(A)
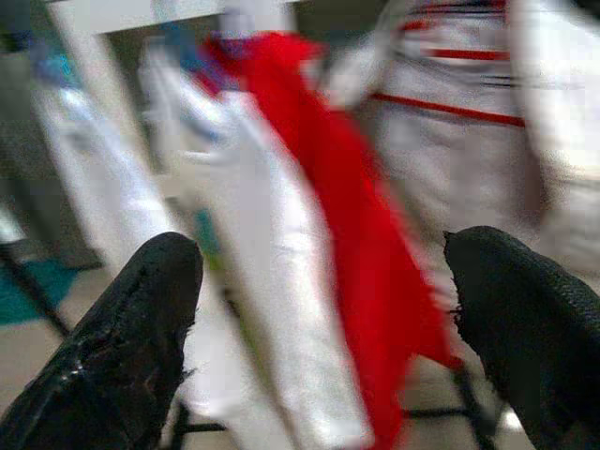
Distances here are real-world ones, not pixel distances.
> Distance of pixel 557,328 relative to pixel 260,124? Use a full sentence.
As the crow flies, pixel 260,124 to pixel 557,328 is 26.7 centimetres.
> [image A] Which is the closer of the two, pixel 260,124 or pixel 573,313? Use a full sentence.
Of the two, pixel 260,124 and pixel 573,313, the one nearest the camera is pixel 573,313.
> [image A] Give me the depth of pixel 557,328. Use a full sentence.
The camera is separated from pixel 557,328 by 6.5 centimetres.
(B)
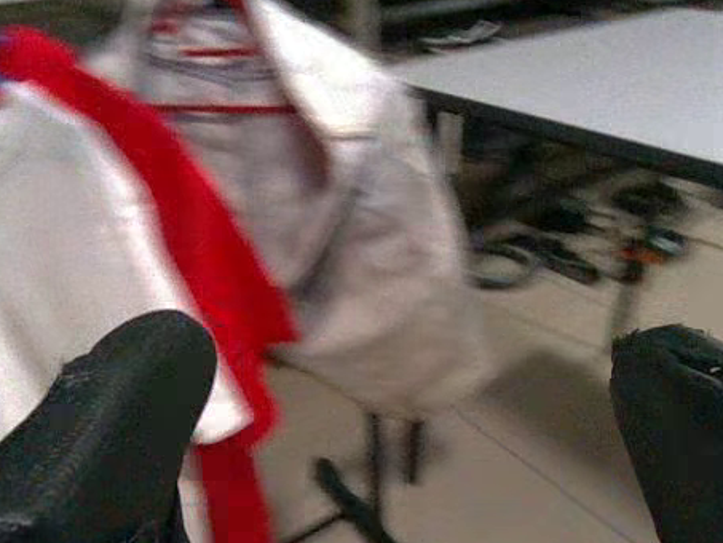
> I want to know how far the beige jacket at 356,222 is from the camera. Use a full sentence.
From where the picture was taken, the beige jacket at 356,222 is about 60.0 centimetres away.
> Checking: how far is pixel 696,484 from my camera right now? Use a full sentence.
From the look of it, pixel 696,484 is 7.8 centimetres from the camera.
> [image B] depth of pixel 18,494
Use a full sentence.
Relative to the camera, pixel 18,494 sits at a depth of 6.0 centimetres.
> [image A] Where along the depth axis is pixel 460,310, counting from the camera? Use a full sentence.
The estimated depth of pixel 460,310 from the camera is 9.8 centimetres.
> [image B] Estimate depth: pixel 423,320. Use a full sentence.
The estimated depth of pixel 423,320 from the camera is 66.7 centimetres.
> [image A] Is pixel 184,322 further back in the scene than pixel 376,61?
no
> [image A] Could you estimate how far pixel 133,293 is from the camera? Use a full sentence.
Relative to the camera, pixel 133,293 sits at a depth of 6.8 centimetres.
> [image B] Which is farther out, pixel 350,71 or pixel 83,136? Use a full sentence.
Of pixel 350,71 and pixel 83,136, the camera is farther from pixel 350,71.
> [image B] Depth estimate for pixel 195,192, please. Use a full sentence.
The image puts pixel 195,192 at a depth of 46.1 centimetres.
